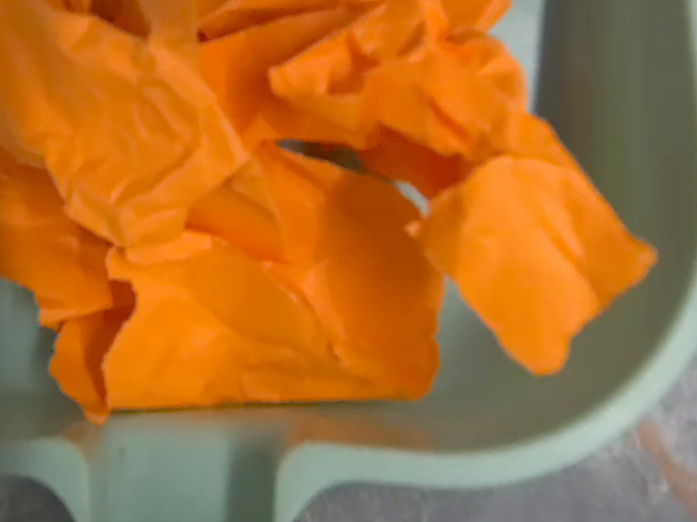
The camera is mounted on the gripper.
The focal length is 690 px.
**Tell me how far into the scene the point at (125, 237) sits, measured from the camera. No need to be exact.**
Around 3 inches.

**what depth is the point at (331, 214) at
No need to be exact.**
Around 4 inches.

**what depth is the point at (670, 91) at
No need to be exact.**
Around 4 inches.

